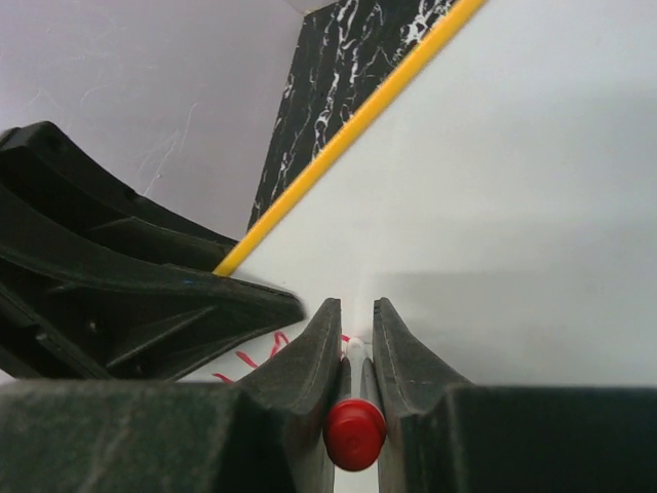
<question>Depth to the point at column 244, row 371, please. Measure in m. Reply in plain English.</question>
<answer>The camera sees the point at column 244, row 371 at a depth of 0.223 m.</answer>
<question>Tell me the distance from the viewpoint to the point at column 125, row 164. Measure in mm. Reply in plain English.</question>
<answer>Relative to the camera, the point at column 125, row 164 sits at a depth of 599 mm.</answer>
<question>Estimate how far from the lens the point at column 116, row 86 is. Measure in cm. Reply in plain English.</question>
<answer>From where the picture was taken, the point at column 116, row 86 is about 58.2 cm away.</answer>
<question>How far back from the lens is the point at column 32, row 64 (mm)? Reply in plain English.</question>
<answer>The point at column 32, row 64 appears at a camera distance of 525 mm.</answer>
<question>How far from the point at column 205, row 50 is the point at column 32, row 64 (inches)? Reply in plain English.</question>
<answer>Straight-line distance, the point at column 32, row 64 to the point at column 205, row 50: 8.4 in.</answer>
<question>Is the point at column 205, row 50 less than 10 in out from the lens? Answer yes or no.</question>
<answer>No.</answer>
